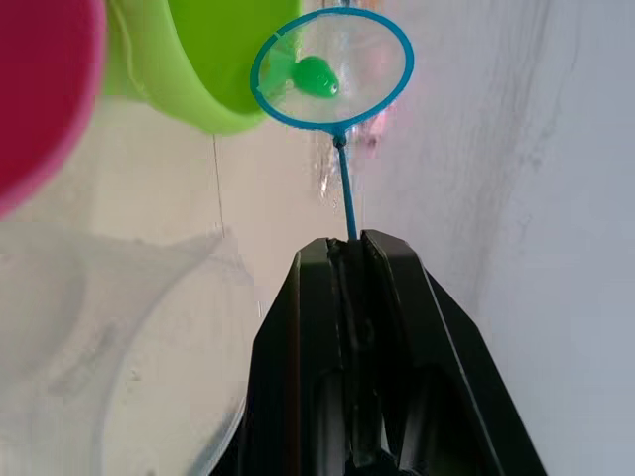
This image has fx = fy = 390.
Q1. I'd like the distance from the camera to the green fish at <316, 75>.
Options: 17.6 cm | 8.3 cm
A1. 17.6 cm

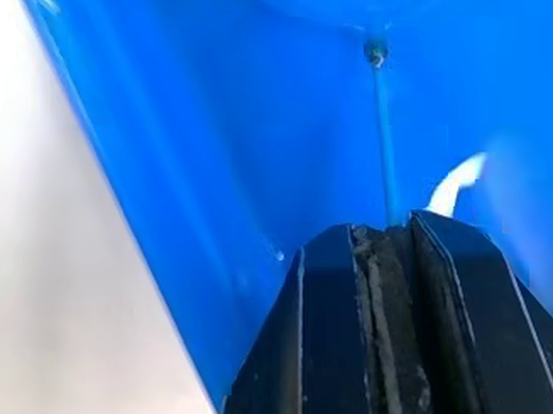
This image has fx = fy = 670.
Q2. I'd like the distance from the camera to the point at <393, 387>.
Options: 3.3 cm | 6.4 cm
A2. 6.4 cm

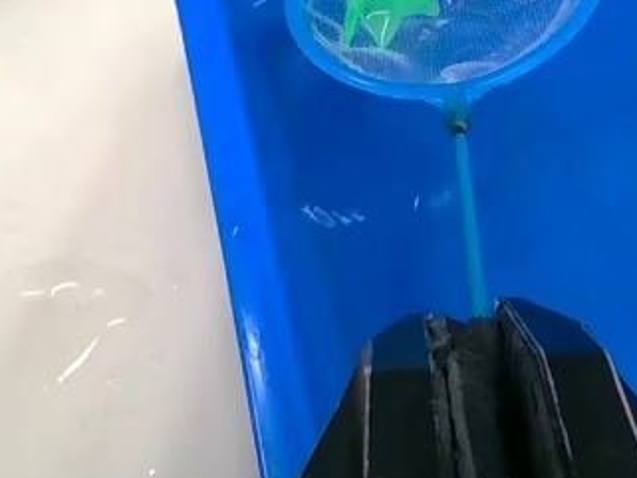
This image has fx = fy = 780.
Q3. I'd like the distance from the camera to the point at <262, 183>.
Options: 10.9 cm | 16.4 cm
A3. 16.4 cm

